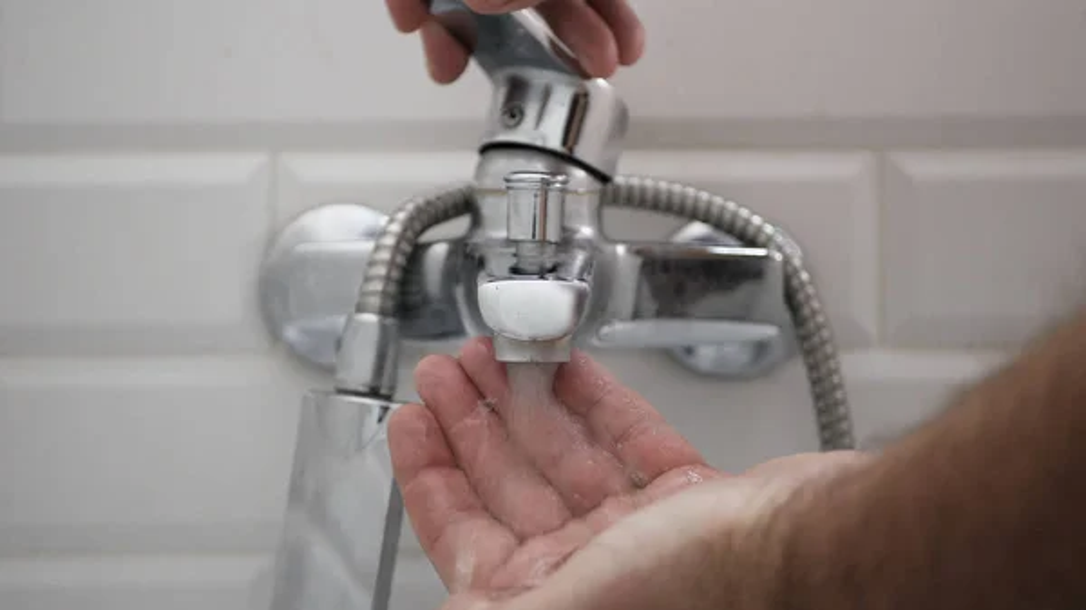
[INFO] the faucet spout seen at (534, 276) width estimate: 3 cm.
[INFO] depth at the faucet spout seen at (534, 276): 48 cm.
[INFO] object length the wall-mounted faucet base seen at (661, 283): 20 cm.
